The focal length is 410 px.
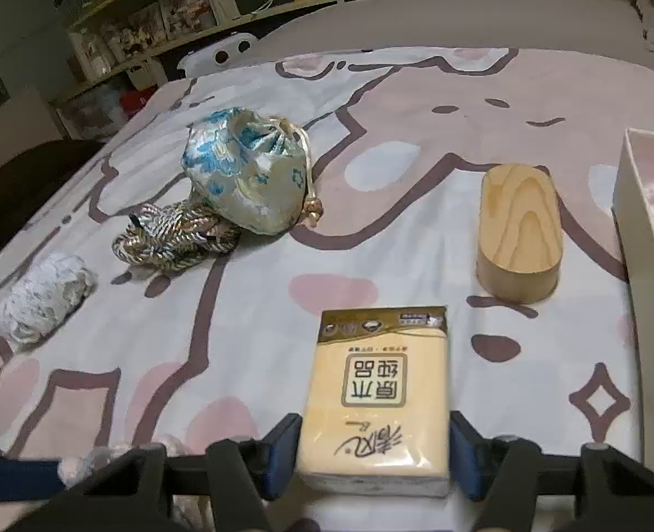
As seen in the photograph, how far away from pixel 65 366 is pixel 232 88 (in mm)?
401

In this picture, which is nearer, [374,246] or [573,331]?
[573,331]

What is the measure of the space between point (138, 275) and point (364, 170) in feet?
0.578

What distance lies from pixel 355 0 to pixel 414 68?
2.062ft

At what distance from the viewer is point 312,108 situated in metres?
0.397

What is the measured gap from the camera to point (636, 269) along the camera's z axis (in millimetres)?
152

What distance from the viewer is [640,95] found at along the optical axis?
27.9 centimetres

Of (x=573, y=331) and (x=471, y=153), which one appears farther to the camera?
(x=471, y=153)

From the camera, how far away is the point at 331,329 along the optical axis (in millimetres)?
154

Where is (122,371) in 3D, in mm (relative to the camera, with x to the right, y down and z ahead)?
(-118, 55, 210)

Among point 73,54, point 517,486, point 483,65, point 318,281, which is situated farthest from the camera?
point 73,54

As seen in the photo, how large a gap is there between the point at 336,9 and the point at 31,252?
0.814 m

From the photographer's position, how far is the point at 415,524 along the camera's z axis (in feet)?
0.400

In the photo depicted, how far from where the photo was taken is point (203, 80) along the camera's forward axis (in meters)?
0.549

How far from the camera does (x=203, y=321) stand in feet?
0.725

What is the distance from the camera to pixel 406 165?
0.912 feet

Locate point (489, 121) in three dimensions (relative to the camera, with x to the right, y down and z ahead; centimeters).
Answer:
(12.7, -12.0, 30.2)

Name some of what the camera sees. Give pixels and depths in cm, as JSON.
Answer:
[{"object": "white tray", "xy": [645, 245], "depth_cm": 13.7}, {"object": "brocade drawstring pouch", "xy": [243, 173], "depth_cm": 23.1}, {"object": "oval wooden box", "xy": [518, 234], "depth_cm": 19.0}, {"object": "yellow tissue pack", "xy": [376, 395], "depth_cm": 13.0}]
